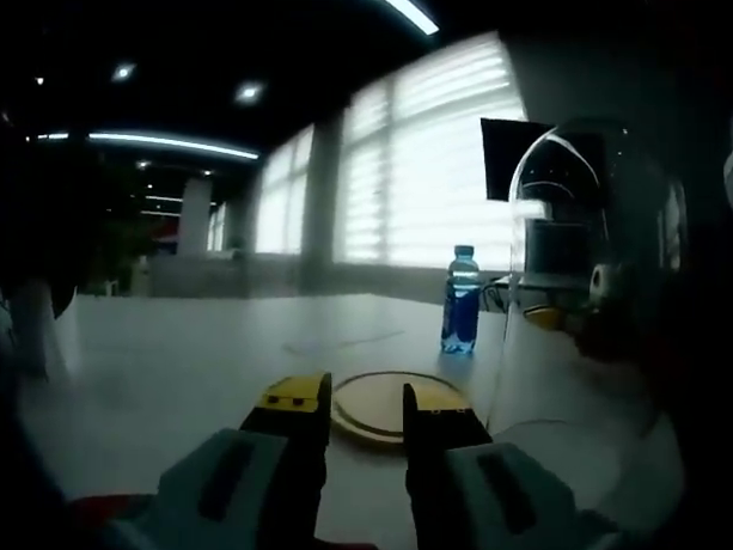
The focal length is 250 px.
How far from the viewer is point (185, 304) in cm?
74.5

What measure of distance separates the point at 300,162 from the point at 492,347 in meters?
3.428

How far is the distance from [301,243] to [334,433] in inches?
116.18

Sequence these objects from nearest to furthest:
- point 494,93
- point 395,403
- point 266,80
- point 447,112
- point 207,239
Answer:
point 395,403
point 494,93
point 447,112
point 266,80
point 207,239

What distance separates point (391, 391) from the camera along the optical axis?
0.936 feet

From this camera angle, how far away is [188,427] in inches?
6.74

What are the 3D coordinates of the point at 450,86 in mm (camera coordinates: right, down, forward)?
(648, -1482, 1502)

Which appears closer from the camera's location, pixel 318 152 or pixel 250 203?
pixel 318 152

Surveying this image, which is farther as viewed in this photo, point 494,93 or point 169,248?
point 169,248

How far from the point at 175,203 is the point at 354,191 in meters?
4.117

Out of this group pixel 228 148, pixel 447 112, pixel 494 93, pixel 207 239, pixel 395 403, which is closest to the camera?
pixel 395 403

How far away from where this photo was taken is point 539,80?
942mm

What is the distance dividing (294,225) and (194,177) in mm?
3144

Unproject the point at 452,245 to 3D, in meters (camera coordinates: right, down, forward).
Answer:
(0.564, -0.191, 1.585)

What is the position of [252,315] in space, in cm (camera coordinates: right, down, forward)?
(-35.4, 12.6, 72.5)

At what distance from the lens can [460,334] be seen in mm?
459

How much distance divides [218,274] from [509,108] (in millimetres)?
1917

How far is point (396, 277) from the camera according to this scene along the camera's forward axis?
1939mm

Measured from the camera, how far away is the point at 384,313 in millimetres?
878

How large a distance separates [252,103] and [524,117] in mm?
3148

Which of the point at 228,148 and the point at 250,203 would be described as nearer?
the point at 228,148

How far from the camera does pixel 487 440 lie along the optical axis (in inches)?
2.55

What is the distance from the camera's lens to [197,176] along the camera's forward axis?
13.588 ft
